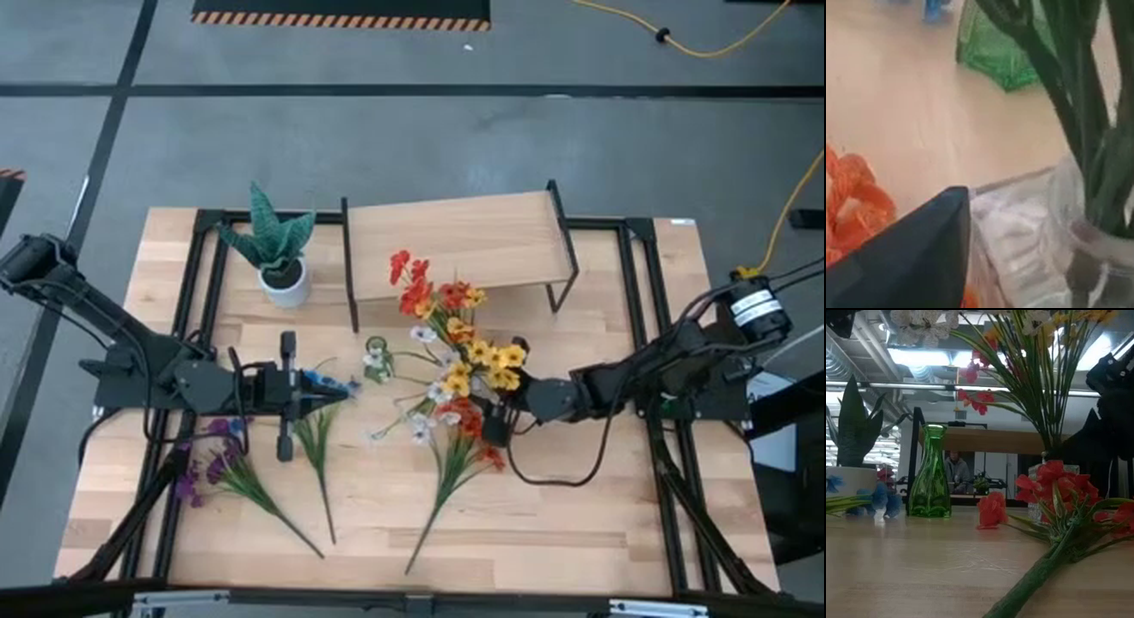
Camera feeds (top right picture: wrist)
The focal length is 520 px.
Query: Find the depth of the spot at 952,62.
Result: 10.6 inches.
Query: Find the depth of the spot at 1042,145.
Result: 9.1 inches.
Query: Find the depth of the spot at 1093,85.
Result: 3.3 inches.
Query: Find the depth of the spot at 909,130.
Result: 9.2 inches.
